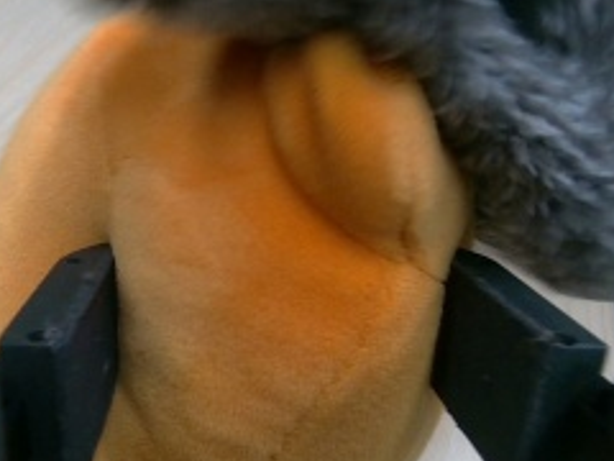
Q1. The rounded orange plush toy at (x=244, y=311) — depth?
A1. 8.1 centimetres

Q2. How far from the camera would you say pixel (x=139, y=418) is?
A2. 8.3 centimetres

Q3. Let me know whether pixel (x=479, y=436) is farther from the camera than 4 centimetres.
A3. yes

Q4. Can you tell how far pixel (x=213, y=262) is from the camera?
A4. 8.2 centimetres

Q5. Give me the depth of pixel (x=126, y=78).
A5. 8.4 centimetres

